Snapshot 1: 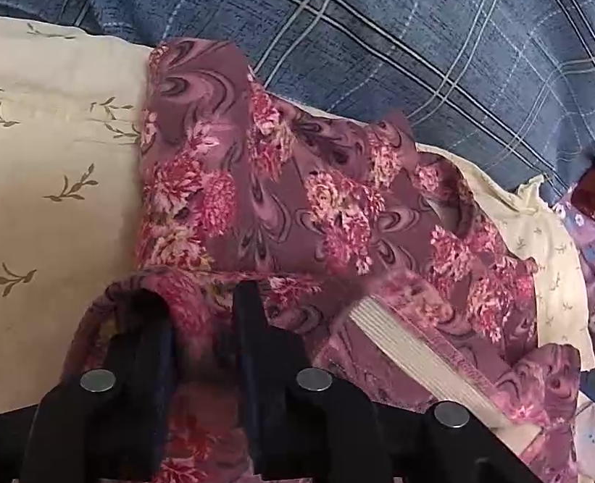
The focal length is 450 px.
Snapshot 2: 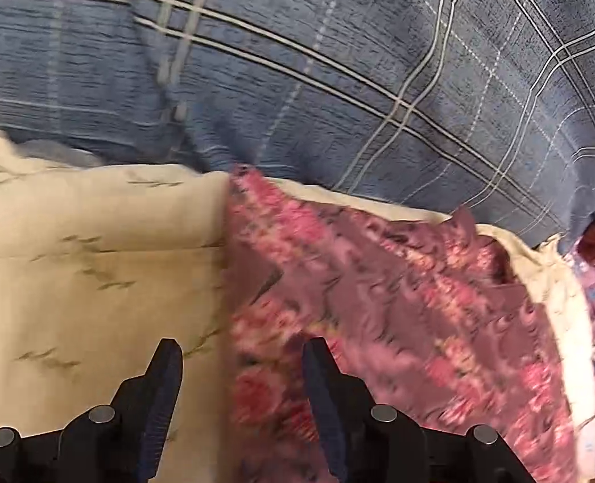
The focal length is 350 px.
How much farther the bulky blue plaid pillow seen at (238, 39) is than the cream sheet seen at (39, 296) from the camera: 4.1 centimeters.
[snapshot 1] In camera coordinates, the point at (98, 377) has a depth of 7.8 centimeters.
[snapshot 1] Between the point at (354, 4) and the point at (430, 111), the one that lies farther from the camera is the point at (430, 111).
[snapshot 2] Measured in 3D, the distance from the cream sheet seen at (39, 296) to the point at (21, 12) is 13.6 centimeters.
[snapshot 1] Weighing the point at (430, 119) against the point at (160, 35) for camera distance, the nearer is the point at (160, 35).
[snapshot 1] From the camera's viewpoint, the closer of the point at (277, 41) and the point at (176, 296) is the point at (176, 296).
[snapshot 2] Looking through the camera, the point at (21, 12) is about 10.0 centimeters away.
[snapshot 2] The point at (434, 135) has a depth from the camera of 23.1 centimeters.
